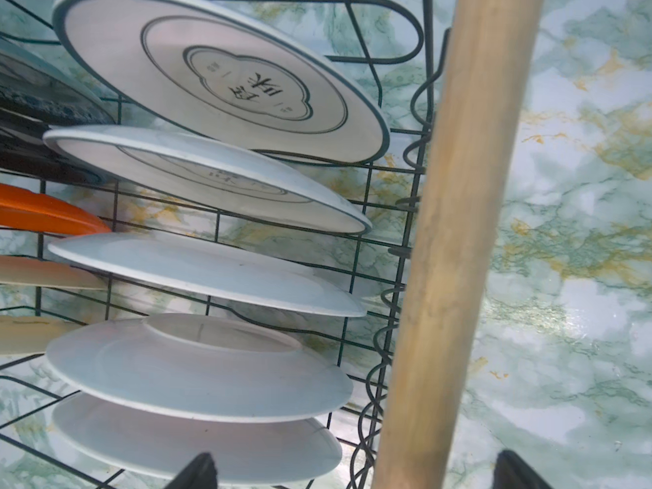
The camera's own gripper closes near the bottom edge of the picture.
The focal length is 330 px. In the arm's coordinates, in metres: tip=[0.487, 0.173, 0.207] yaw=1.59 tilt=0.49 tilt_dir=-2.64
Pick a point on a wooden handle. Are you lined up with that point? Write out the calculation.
Wooden handle: pixel (497, 18)
Where the gripper would land: (405, 335)
Error right in the image ≈ 0.035 m
Error up in the image ≈ 0.101 m
Image right, in the arm's axes = (cos(yaw), sin(yaw)) = (cos(1.59), sin(1.59)) = (-0.019, 1.000)
Image up, in the arm's axes = (-sin(yaw), cos(yaw)) = (-1.000, -0.019)
Move = error right × image right + error up × image up = 0.035 × (-0.019, 1.000) + 0.101 × (-1.000, -0.019) = (-0.102, 0.033) m
New position = tip + move = (0.487, 0.173) + (-0.102, 0.033) = (0.385, 0.206) m
Length of the move = √((-0.102)² + 0.033²) = 0.107 m
Lined up (within 0.02 m)? 0.107 ≥ 0.02, so no
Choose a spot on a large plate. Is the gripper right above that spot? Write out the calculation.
Large plate: pixel (145, 442)
Where the gripper would land: (405, 335)
Error right in the image ≈ -0.110 m
Error up in the image ≈ -0.025 m
Image right, in the arm's axes = (cos(yaw), sin(yaw)) = (cos(1.59), sin(1.59)) = (-0.019, 1.000)
Image up, in the arm's axes = (-sin(yaw), cos(yaw)) = (-1.000, -0.019)
Move = error right × image right + error up × image up = -0.110 × (-0.019, 1.000) + (-0.025) × (-1.000, -0.019) = (0.027, -0.110) m
New position = tip + move = (0.487, 0.173) + (0.027, -0.110) = (0.514, 0.063) m
Length of the move = √(0.027² + (-0.110)²) = 0.113 m
Lined up (within 0.02 m)? 0.113 ≥ 0.02, so no
